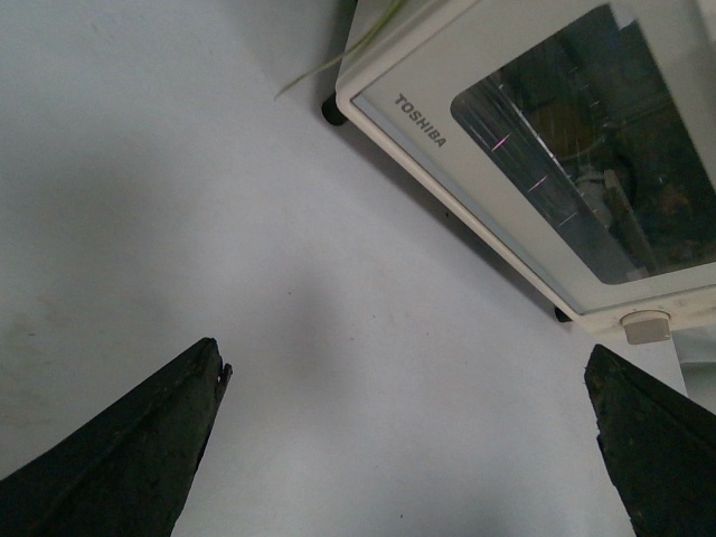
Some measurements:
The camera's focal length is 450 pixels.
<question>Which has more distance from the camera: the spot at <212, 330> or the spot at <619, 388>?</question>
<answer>The spot at <212, 330>.</answer>
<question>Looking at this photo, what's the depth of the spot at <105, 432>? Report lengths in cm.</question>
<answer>6.9 cm.</answer>
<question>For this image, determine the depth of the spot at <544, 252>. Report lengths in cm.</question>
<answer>32.6 cm.</answer>
